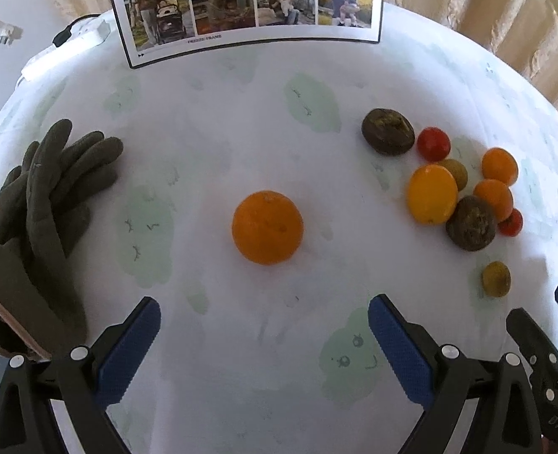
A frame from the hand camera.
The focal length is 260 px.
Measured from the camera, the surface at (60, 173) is 13.2 centimetres away.
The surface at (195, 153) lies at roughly 17.7 centimetres from the camera.
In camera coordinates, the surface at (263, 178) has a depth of 17.1 centimetres.
